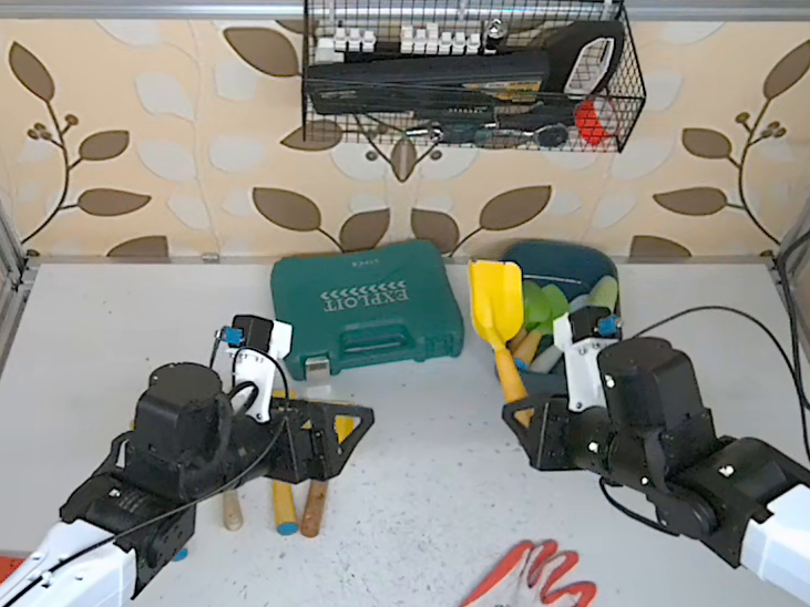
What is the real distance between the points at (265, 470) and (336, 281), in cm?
47.7
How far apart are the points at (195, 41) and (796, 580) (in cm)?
84.3
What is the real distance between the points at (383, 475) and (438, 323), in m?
0.220
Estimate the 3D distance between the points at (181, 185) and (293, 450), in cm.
59.9
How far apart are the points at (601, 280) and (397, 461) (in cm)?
39.7
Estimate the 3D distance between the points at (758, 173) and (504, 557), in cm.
65.9
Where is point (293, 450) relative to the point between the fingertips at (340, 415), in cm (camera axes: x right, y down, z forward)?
-3.9, 2.0, -10.1
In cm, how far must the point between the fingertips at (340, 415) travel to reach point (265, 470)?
11.5
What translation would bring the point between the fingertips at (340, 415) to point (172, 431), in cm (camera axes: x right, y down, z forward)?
-12.2, -0.6, -18.9
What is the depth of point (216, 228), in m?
1.230
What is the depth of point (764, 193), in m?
1.167
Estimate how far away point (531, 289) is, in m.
1.194
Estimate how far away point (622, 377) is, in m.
0.614
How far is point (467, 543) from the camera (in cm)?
94.9
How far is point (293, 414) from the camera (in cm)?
69.4
